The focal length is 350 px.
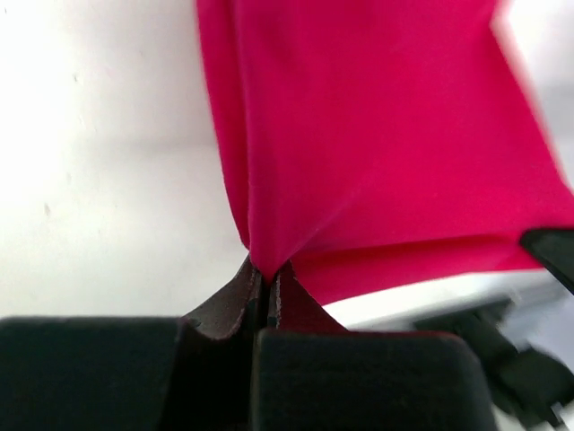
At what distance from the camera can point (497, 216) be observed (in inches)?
9.12

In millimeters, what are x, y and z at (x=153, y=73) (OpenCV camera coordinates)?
(-69, -75, 182)

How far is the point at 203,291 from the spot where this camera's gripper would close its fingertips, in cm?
14.3

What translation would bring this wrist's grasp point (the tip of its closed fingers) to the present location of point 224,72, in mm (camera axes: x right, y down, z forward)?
(-27, -96, 38)

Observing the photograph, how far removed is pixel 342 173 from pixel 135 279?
6.21 inches

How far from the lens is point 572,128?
1.198 ft

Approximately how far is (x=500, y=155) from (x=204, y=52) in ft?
0.657

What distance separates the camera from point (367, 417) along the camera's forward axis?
28mm

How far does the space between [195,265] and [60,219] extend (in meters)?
0.092

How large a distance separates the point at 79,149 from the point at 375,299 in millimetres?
311

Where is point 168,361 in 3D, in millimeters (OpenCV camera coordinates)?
(-11, 14, 34)

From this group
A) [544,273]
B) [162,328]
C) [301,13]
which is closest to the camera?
[162,328]

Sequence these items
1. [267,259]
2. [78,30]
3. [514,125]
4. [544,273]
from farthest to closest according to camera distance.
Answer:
[544,273] > [514,125] > [78,30] > [267,259]

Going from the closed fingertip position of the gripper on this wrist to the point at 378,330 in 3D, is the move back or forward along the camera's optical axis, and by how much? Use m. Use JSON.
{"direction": "back", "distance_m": 0.116}

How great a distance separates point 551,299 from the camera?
2.031ft

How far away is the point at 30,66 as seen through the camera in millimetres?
160

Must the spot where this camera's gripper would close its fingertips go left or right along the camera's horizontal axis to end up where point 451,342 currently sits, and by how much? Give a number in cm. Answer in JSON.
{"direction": "right", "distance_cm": 2.1}

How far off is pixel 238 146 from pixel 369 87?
0.088 metres

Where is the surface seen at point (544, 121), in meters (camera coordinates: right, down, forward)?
(0.254, -0.094, 0.340)

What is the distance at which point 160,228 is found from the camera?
0.756 ft

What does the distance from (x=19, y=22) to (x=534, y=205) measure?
11.78 inches

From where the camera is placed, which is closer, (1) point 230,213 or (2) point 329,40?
(2) point 329,40

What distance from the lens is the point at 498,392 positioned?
0.423 metres

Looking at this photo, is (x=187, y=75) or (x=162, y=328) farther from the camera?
(x=187, y=75)

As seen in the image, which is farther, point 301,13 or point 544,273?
point 544,273

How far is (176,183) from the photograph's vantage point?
21.9cm

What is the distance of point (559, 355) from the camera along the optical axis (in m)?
0.665
